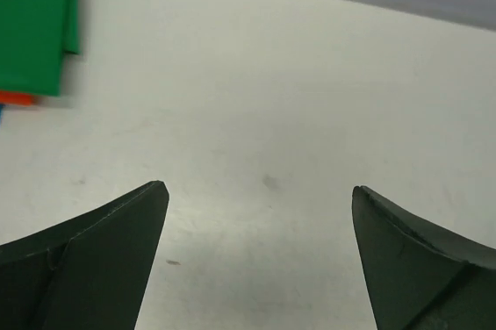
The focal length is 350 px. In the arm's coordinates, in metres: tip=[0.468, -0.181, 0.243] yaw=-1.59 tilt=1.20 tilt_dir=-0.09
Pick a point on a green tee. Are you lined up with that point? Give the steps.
Green tee: at (30, 13)
Spot straight below the gripper: (227, 232)
Error right in the image ~ -0.210 m
Error up in the image ~ 0.203 m
Image right, in the arm's axes = (cos(yaw), sin(yaw)) = (cos(-1.59), sin(-1.59)) = (-0.019, -1.000)
Image up, in the arm's axes = (-sin(yaw), cos(yaw)) = (1.000, -0.019)
Move = error right * image right + error up * image up = -0.210 * (-0.019, -1.000) + 0.203 * (1.000, -0.019) = (0.207, 0.206) m
New position = tip + move = (0.468, -0.181) + (0.207, 0.206) = (0.675, 0.025) m
Distance to move = sqrt(0.207**2 + 0.206**2) = 0.292 m
Lined up (within 0.02 m)? 0.292 >= 0.02, so no
